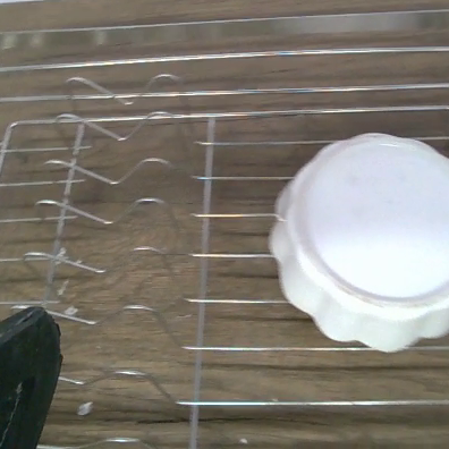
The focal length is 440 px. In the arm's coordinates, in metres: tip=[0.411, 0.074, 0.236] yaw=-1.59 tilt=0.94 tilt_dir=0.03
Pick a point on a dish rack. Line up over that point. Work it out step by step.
Dish rack: pixel (103, 168)
Going straight down, the gripper lands at: (285, 392)
Gap right in the image ≈ -0.150 m
Gap up in the image ≈ 0.169 m
Image right, in the arm's axes = (cos(yaw), sin(yaw)) = (cos(-1.59), sin(-1.59)) = (-0.019, -1.000)
Image up, in the arm's axes = (-sin(yaw), cos(yaw)) = (1.000, -0.019)
Move = gap right × image right + gap up × image up = -0.150 × (-0.019, -1.000) + 0.169 × (1.000, -0.019) = (0.172, 0.147) m
New position = tip + move = (0.411, 0.074) + (0.172, 0.147) = (0.583, 0.221) m
Length of the move = √(0.172² + 0.147²) = 0.226 m
Lined up already (within 0.02 m)? 0.226 ≥ 0.02, so no
